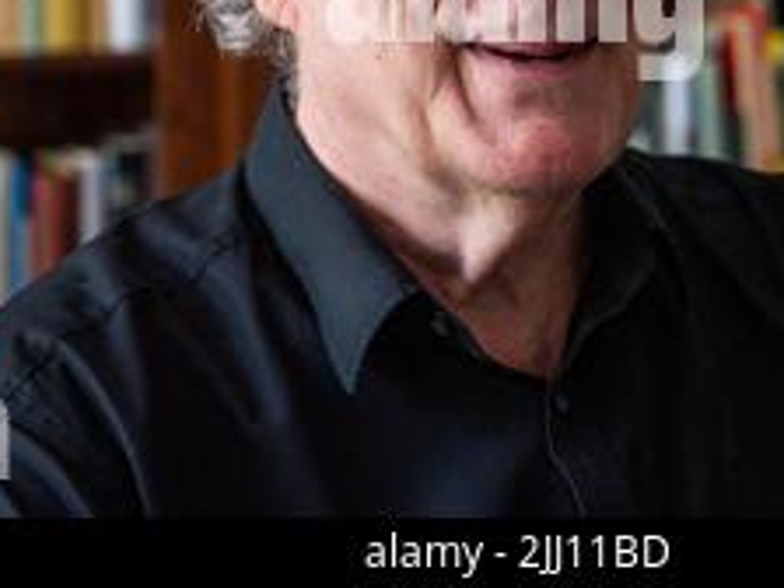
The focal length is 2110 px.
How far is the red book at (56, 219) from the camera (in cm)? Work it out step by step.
Edge pixels: (43, 165), (40, 274)
Physical size ≈ 11.7 cm
Apparent size = √((43 − 40)² + (274 − 165)²) = 109 px
Distance from the camera = focal length × physical size ÷ apparent size = 2110 × 11.7 ÷ 109 = 226.5 cm
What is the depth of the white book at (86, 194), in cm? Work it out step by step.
Edge pixels: (79, 148), (90, 239)
Physical size ≈ 10.0 cm
Apparent size = √((90 − 79)² + (239 − 148)²) = 92 px
Distance from the camera = focal length × physical size ÷ apparent size = 2110 × 10.0 ÷ 92 = 229.3 cm
